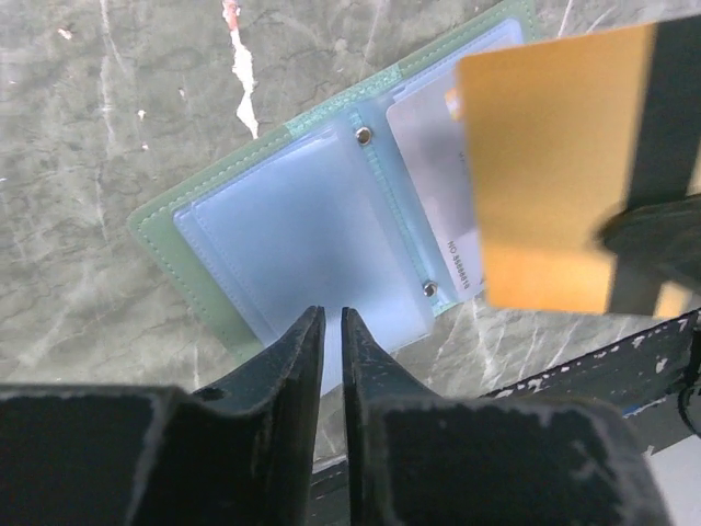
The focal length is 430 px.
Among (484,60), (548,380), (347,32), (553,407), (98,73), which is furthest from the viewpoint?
(548,380)

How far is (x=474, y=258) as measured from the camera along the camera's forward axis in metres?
0.184

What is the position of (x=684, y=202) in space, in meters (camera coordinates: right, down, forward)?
(0.076, -0.014, 0.096)

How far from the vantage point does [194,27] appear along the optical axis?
0.122 metres

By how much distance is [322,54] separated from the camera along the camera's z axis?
0.453 ft

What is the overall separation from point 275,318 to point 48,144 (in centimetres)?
9.1

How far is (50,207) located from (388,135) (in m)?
0.111

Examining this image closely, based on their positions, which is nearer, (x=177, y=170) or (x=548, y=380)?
(x=177, y=170)

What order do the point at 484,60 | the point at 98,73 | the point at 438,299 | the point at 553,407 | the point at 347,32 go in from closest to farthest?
the point at 553,407
the point at 484,60
the point at 98,73
the point at 347,32
the point at 438,299

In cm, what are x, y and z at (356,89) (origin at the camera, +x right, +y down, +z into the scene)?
(0.2, -6.0, 14.6)

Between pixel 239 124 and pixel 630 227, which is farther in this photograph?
pixel 239 124

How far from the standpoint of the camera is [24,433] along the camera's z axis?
3.1 centimetres

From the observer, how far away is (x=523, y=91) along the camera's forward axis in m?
0.093

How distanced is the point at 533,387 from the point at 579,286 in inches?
5.63

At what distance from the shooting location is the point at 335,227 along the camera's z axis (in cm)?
16.1

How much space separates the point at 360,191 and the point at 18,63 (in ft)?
0.349

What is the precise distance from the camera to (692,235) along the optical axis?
0.094m

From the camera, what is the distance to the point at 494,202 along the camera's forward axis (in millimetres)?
115

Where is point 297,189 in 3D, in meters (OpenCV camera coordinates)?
(-0.018, -0.027, 0.151)

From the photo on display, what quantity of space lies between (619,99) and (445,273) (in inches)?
4.21

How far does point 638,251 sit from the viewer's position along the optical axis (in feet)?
0.339

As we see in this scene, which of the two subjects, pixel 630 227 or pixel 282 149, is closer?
pixel 630 227

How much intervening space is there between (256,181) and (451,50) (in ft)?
0.276
